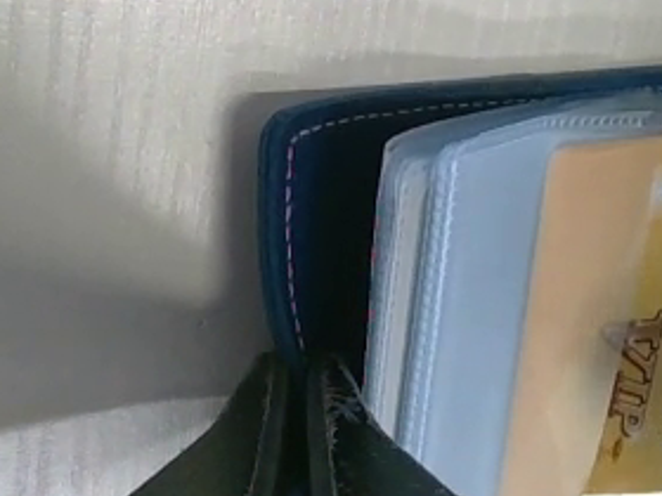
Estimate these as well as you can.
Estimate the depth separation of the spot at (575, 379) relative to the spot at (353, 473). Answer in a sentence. The difference in camera distance, the spot at (575, 379) minus the spot at (353, 473), is 3.1 inches.
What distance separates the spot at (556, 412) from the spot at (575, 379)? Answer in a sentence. In the real scene, the spot at (556, 412) and the spot at (575, 379) are separated by 0.3 inches, point to point.
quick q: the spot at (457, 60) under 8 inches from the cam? Yes.
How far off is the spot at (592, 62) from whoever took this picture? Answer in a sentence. The scene depth at the spot at (592, 62) is 6.3 inches.
